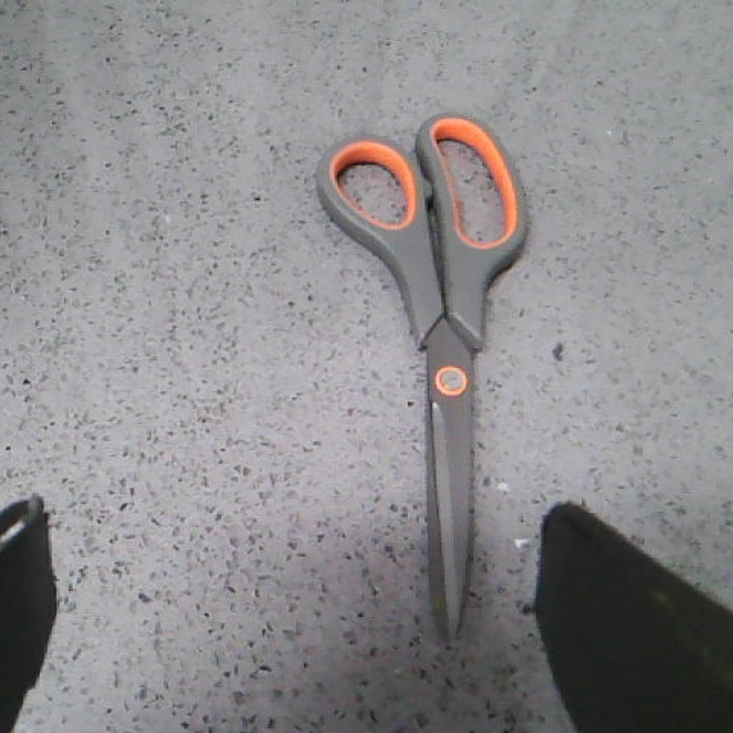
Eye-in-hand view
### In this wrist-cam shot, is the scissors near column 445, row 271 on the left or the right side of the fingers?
right

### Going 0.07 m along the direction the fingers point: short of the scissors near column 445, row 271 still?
yes

